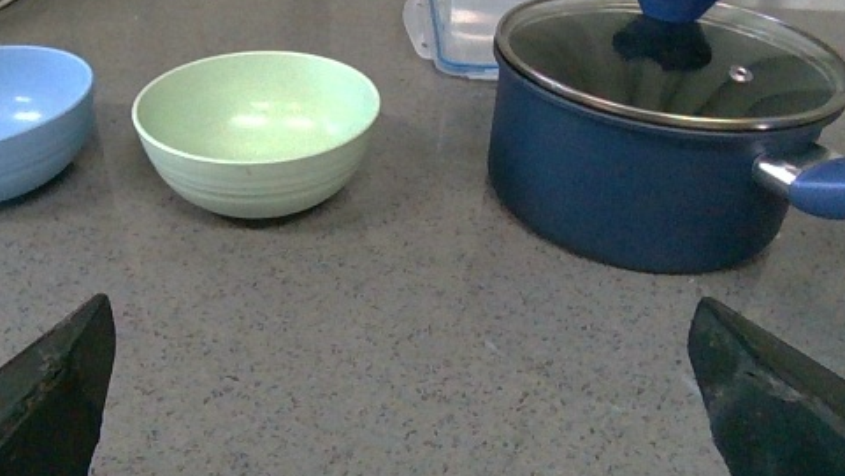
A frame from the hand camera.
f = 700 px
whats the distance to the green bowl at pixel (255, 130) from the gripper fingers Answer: 34.2 cm
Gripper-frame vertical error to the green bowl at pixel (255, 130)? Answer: down by 13.4 cm
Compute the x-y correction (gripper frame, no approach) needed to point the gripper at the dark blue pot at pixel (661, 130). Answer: right by 13.1 cm / down by 6.8 cm
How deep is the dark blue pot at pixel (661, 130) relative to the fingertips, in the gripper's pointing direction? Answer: 18.6 cm
